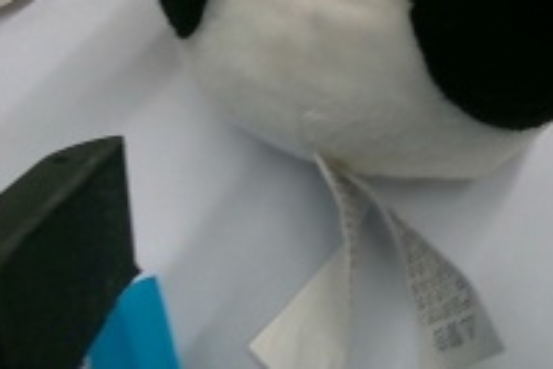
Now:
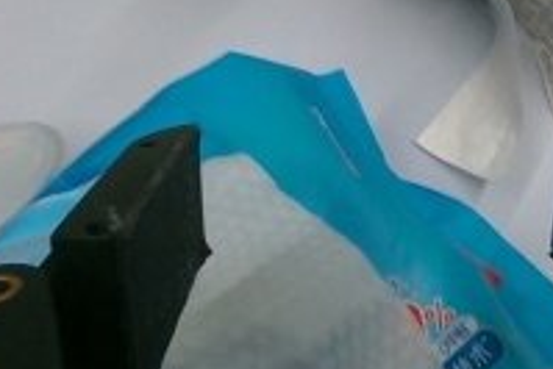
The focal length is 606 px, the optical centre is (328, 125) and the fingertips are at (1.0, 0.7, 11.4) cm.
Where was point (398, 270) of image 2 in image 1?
out of view
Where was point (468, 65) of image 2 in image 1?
[316, 252]
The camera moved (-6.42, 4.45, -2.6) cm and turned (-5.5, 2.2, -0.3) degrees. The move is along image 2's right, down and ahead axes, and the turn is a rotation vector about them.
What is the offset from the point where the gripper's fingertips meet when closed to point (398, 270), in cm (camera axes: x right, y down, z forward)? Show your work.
Same point in image 1: out of view, so can't triangulate
Depth by eye ~ 12.5 cm
Right of the camera = (x - centre x) * depth / focal length = (398 - 328) * 12.5 / 606 = 1.4 cm
Down from the camera = (y - centre y) * depth / focal length = (270 - 125) * 12.5 / 606 = 3.0 cm
From the fingertips = (right, down, depth) - fingertips = (1.4, 3.0, 12.5) - (1.0, 0.7, 11.4) = (0.4, 2.3, 1.1) cm
Between the fingers? no
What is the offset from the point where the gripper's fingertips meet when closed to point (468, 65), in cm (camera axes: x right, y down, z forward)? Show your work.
Same point in image 1: (316, 252)
Lens distortion: small
Without the rotation = (316, 252) rotated by (5.5, -2.2, 0.3) degrees = (293, 192)
Shift in x = 293 - 468 = -175 px
Pixels from centre = 293 - 328 = -35 px
Depth = (focal length * move right - pixels from centre * move ahead) / shift = (606 * (-6.42) - (-35) * (-2.6)) / (-175) = (-3890.52 - 91) / (-175) = -3981.52 / (-175) = 22.8 cm
Right of the camera = (x - centre x) * depth / focal length = (468 - 328) * 22.8 / 606 = 5.3 cm
Down from the camera = (y - centre y) * depth / focal length = (65 - 125) * 22.8 / 606 = -2.3 cm
From the fingertips = (right, down, depth) - fingertips = (5.3, -2.3, 22.8) - (1.0, 0.7, 11.4) = (4.3, -3.0, 11.4) cm
Between the fingers? no
